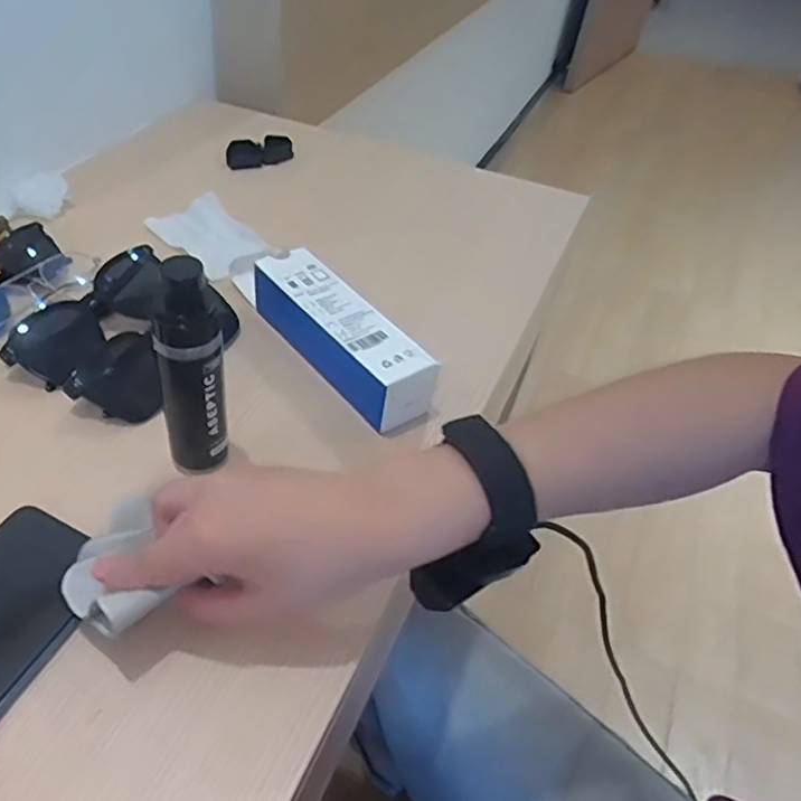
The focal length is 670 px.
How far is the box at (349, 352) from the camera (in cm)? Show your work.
Endpoints: (267, 255), (426, 414)
Physical size ≈ 16.4 cm
Size in the image = sqrt((426 - 267)^2 + (414 - 255)^2) = 225 px
Depth = focal length * physical size / size in the image = 670 * 16.4 / 225 = 48.8 cm
